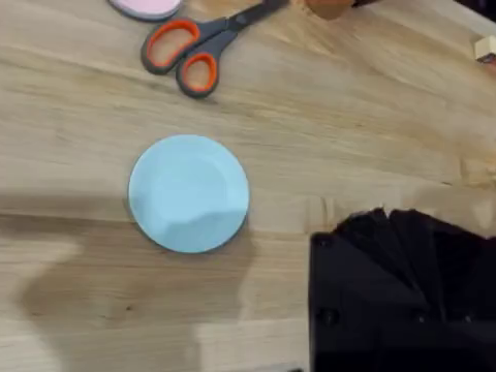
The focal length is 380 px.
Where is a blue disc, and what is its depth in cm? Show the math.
Location: (187, 180)
Edge pixels: (128, 194), (248, 194)
Span in pixels = 248 - 128 = 120 px
Actual span: about 11.4 cm
Distance from the camera = focal length * actual span / span in pixels = 380 * 11.4 / 120 = 36.1 cm
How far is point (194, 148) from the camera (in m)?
0.373
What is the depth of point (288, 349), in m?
0.403
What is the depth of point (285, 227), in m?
0.419
